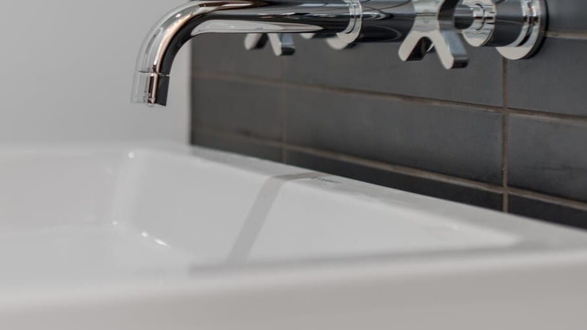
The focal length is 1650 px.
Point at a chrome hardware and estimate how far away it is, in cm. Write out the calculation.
Location: (355, 19)
Endpoints: (145, 40), (544, 6)
Apparent size = √((544 - 145)² + (40 - 6)²) = 400 px
Real size ≈ 32.5 cm
Distance from the camera = focal length · real size / apparent size = 1650 · 32.5 / 400 = 134.1 cm
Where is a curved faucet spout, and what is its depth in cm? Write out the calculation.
Location: (229, 24)
Endpoints: (138, 58), (353, 3)
Apparent size = √((353 - 138)² + (58 - 3)²) = 222 px
Real size ≈ 17.5 cm
Distance from the camera = focal length · real size / apparent size = 1650 · 17.5 / 222 = 130.1 cm
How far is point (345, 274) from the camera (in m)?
1.080
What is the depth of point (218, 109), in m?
1.813
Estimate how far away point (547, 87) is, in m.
1.349
